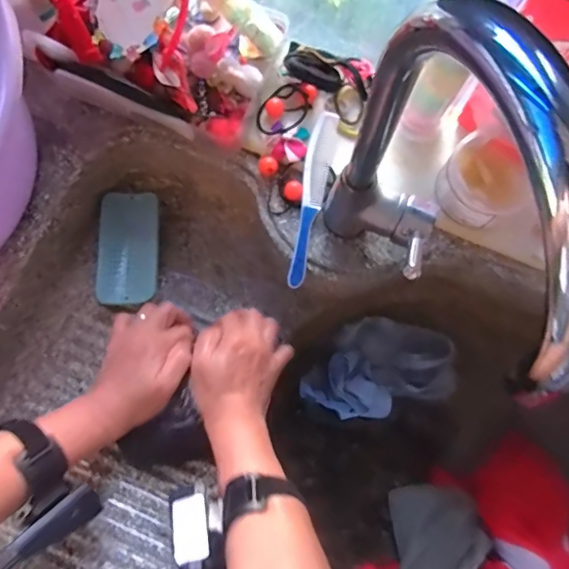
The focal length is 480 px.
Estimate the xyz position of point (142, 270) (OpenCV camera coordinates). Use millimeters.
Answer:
(-167, -17, 558)

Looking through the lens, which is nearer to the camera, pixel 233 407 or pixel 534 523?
pixel 233 407

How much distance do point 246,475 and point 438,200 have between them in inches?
12.56

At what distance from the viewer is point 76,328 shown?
556 millimetres

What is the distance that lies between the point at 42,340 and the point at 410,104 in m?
0.48

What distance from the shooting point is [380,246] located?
498 mm

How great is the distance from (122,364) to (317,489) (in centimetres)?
29.4

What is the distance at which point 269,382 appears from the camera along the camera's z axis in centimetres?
49.7

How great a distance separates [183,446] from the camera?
49.9cm

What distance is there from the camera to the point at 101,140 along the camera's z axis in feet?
1.73

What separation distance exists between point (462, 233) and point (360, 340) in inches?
8.19

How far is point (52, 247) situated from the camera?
52.3cm

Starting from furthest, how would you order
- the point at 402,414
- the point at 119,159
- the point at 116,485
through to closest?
the point at 402,414
the point at 119,159
the point at 116,485

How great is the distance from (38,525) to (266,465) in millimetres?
189

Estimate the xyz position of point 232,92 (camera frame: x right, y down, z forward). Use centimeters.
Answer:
(-5.4, -20.0, 49.6)

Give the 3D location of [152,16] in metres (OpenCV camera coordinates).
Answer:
(-0.125, -0.254, 0.451)

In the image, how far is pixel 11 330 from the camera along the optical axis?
0.52 meters

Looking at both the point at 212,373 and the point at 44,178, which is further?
the point at 44,178

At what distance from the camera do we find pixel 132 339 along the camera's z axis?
0.47 m

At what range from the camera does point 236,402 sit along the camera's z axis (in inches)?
17.67

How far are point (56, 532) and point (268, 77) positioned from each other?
46.4 centimetres

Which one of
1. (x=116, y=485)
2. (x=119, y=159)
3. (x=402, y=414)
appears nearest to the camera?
(x=116, y=485)
